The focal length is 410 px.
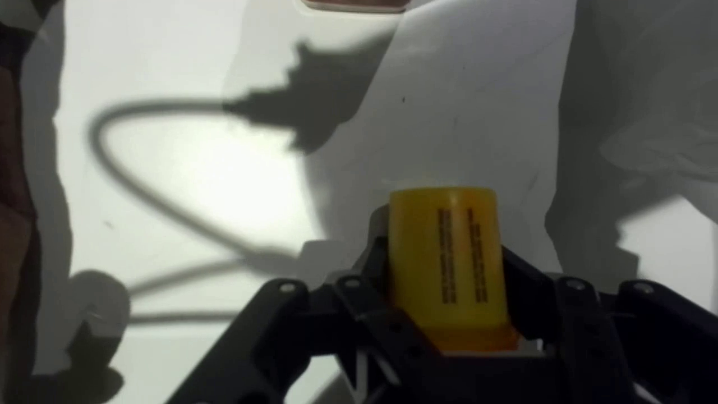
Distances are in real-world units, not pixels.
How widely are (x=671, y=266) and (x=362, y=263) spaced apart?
5.40 inches

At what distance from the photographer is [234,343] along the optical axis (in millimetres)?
97

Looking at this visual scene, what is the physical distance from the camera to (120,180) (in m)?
0.16

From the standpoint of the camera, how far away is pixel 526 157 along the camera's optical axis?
0.17 m

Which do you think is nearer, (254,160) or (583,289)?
(583,289)

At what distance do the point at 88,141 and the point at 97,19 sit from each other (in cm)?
4.5

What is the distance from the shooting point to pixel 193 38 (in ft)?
0.50

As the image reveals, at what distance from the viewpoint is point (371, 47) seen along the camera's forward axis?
158 millimetres

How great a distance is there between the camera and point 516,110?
16.5 centimetres

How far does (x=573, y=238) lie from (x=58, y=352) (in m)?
0.22

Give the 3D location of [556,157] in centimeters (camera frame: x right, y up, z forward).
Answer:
(8.1, 2.0, 16.9)

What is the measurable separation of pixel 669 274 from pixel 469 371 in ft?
0.48

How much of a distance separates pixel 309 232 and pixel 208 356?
0.08 meters

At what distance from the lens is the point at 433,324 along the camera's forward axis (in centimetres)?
13.0

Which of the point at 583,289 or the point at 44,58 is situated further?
the point at 44,58

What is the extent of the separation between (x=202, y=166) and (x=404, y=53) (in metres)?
0.09

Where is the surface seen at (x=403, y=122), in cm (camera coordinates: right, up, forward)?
(1.7, 3.3, 16.3)

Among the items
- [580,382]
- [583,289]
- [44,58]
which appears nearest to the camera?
[580,382]

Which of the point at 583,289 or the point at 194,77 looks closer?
the point at 583,289

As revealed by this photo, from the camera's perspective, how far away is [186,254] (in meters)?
0.17

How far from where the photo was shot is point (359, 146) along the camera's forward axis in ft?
0.54

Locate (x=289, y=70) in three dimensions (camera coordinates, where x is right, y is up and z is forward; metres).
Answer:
(-0.027, 0.051, 0.157)

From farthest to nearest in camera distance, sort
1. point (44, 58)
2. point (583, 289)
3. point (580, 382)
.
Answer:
1. point (44, 58)
2. point (583, 289)
3. point (580, 382)
